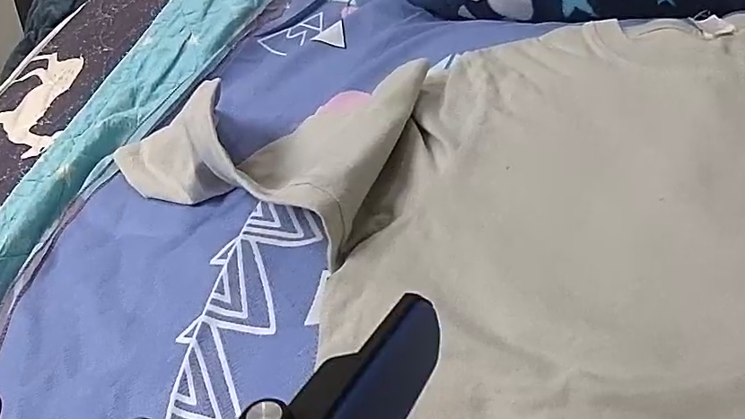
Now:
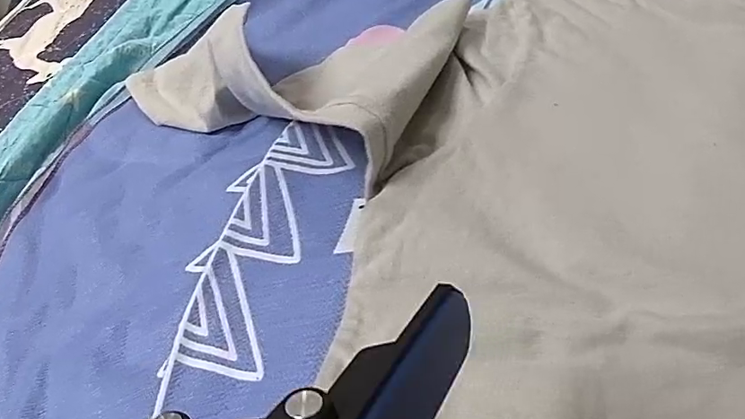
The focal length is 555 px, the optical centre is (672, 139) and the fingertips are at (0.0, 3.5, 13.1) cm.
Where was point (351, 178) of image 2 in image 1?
[319, 249]
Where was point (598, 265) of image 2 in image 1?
[545, 331]
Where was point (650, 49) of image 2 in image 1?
[603, 101]
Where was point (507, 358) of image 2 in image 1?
out of view
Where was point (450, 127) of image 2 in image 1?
[406, 197]
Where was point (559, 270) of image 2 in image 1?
[509, 337]
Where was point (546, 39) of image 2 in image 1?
[502, 98]
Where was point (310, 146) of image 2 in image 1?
[282, 219]
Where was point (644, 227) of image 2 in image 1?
[590, 289]
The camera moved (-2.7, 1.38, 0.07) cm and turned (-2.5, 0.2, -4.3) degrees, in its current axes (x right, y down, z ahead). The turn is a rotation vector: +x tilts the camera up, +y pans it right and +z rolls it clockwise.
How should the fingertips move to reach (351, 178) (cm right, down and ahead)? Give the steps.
Match in image 1: (319, 249)
Lens distortion: too large to triangulate
Depth by eye ≈ 23.9 cm
Right of the camera ≈ -15.8 cm
Down from the camera ≈ 1.9 cm
Offset = (right, down, depth) - fingertips = (-15.8, 1.9, 23.9) - (0.0, 3.5, 13.1) = (-15.8, -1.6, 10.8) cm
Is that point where the fingertips would close? no
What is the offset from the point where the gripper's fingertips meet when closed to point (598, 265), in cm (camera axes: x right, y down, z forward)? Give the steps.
Match in image 1: (545, 331)
Lens distortion: too large to triangulate
Depth by eye ≈ 20.3 cm
Right of the camera = (x - centre x) * depth / focal length = (598 - 672) * 20.3 / 555 = -2.7 cm
Down from the camera = (y - centre y) * depth / focal length = (265 - 139) * 20.3 / 555 = 4.6 cm
Offset = (right, down, depth) - fingertips = (-2.7, 4.6, 20.3) - (0.0, 3.5, 13.1) = (-2.7, 1.1, 7.2) cm
Is that point where the fingertips would close? no
